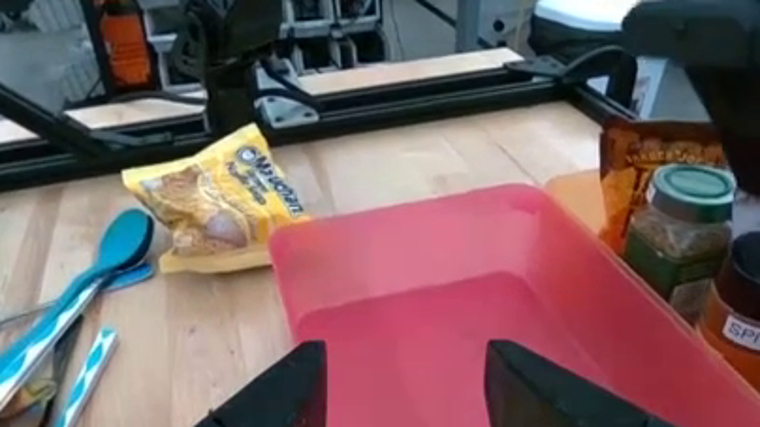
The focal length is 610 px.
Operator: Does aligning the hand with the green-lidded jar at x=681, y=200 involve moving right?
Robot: yes
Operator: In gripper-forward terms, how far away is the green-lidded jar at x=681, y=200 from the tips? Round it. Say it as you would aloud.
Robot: eight inches
